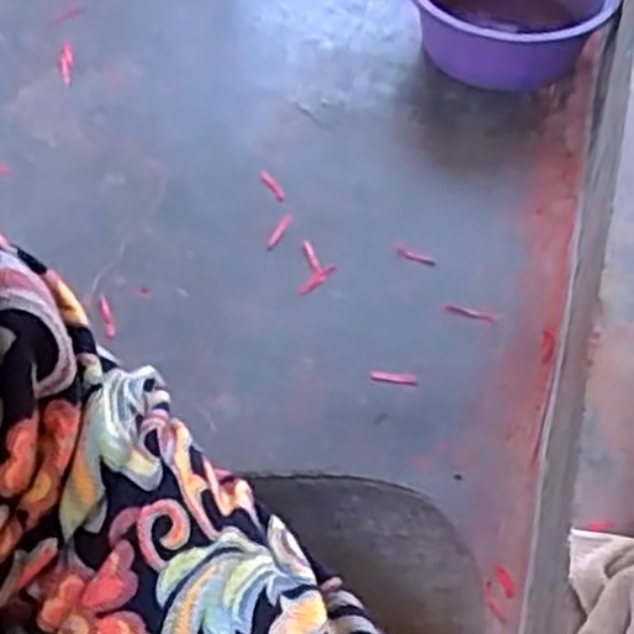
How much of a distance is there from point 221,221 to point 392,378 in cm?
31.2

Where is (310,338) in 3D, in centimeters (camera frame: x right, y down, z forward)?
(-0.7, 2.7, 104.6)

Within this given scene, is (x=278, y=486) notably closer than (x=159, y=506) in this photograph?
No

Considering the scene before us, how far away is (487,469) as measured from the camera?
930 mm

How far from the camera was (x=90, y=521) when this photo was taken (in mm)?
304

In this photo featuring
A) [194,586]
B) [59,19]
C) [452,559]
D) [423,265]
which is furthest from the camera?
[59,19]

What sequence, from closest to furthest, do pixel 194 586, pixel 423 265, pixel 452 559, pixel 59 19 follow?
pixel 194 586 < pixel 452 559 < pixel 423 265 < pixel 59 19

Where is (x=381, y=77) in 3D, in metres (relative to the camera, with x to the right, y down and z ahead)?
(0.093, -0.332, 1.343)

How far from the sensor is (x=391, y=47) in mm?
1382

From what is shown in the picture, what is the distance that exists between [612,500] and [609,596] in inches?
3.60

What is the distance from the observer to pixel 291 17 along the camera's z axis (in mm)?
1456

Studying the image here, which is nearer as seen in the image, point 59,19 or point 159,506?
point 159,506

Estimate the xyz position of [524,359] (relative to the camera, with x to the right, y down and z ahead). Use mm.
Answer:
(232, 49, 1020)

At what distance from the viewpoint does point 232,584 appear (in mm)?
307

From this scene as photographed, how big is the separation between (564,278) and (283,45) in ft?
1.889

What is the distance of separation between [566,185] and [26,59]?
0.797 m

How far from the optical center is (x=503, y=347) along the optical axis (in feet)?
3.406

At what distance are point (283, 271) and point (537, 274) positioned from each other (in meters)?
0.307

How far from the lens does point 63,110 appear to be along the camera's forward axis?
135.3 cm

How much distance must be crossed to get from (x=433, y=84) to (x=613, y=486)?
766mm

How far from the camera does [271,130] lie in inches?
50.74

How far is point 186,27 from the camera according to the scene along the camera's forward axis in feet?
4.767
